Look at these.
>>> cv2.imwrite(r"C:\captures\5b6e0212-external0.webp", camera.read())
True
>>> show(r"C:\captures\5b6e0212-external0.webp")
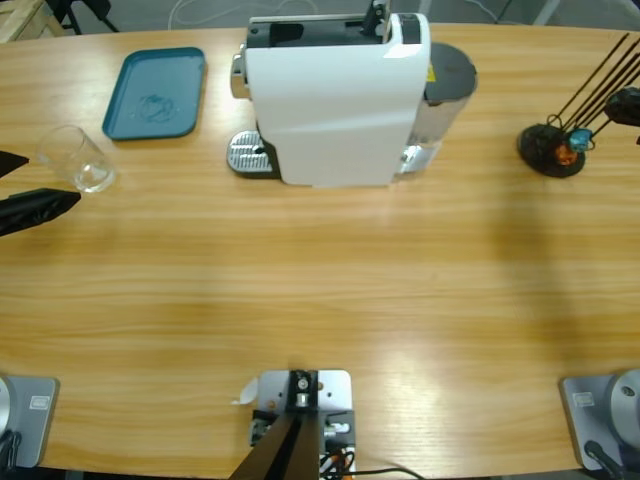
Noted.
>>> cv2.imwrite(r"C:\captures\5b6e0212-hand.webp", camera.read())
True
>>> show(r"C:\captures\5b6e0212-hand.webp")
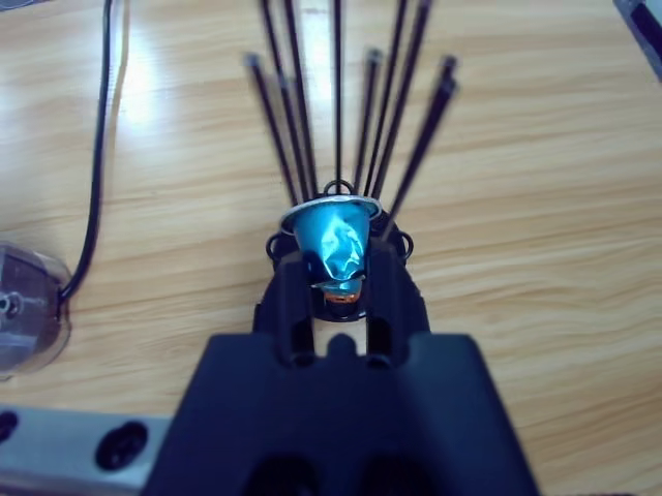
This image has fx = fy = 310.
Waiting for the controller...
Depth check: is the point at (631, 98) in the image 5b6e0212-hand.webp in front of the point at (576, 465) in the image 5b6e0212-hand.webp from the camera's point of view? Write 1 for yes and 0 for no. 0
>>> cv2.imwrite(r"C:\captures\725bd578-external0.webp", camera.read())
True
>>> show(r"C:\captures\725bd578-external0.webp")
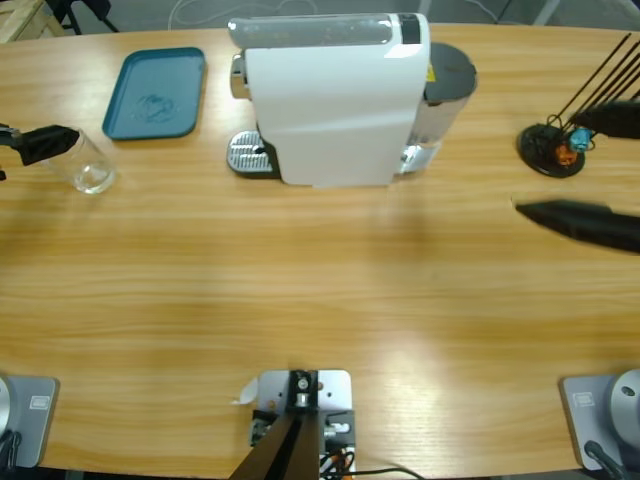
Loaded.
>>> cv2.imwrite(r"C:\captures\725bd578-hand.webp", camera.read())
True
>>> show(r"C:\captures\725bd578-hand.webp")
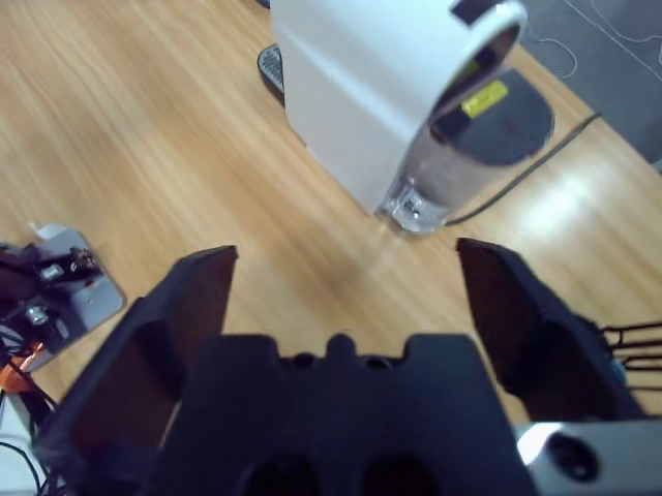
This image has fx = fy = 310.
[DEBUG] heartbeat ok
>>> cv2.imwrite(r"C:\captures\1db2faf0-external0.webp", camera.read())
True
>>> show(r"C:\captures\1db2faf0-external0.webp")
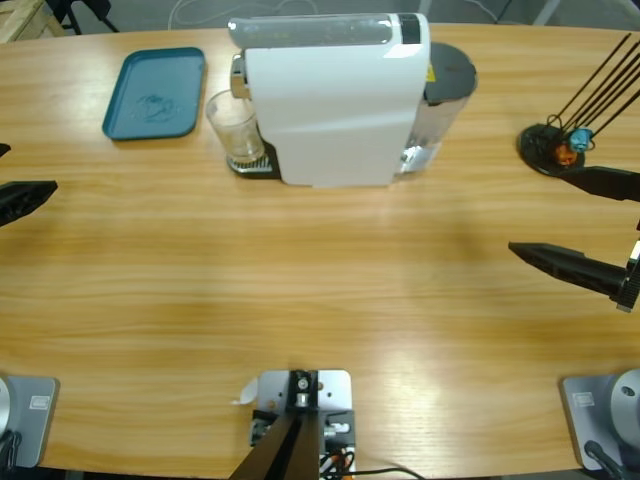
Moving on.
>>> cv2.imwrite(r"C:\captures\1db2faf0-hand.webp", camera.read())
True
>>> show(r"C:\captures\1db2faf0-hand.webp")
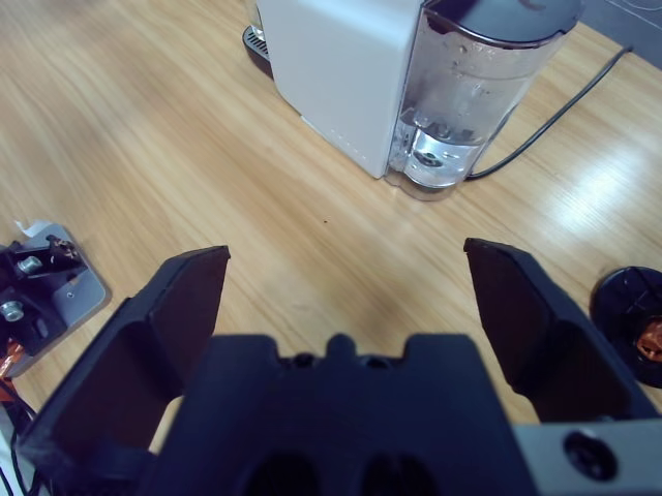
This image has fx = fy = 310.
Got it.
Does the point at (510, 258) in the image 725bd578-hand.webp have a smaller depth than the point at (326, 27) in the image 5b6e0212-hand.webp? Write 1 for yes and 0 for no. 1
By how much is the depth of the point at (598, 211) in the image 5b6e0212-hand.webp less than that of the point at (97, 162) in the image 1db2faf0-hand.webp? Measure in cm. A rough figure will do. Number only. 5
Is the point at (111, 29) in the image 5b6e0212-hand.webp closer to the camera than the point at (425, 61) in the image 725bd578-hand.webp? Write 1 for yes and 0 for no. 0
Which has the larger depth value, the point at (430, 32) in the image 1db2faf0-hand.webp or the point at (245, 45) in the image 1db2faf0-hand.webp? point at (245, 45) in the image 1db2faf0-hand.webp
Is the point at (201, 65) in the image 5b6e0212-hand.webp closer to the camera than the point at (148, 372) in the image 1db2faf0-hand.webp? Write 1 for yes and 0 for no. 0
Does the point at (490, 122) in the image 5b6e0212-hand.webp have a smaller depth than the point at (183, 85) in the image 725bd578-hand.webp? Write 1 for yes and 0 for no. 1
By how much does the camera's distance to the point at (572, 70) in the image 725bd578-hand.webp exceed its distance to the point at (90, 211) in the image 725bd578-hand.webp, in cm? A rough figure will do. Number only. 129
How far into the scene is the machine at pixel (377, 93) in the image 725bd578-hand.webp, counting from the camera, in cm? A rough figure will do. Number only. 24
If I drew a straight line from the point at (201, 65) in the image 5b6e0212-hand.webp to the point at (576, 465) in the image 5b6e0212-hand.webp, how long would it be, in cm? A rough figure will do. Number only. 48
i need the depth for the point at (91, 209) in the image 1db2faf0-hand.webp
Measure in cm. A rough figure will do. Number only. 32
